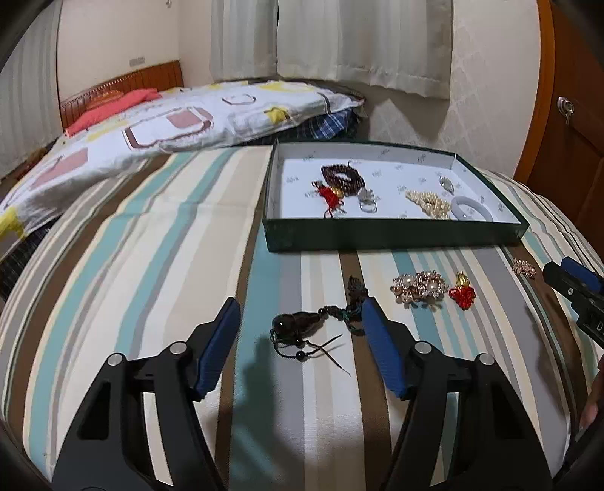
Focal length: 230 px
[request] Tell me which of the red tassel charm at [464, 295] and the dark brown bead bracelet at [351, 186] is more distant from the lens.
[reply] That would be the dark brown bead bracelet.
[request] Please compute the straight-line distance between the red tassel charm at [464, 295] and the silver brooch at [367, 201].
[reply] I get 153mm.
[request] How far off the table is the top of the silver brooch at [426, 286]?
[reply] Its top is 18mm up.
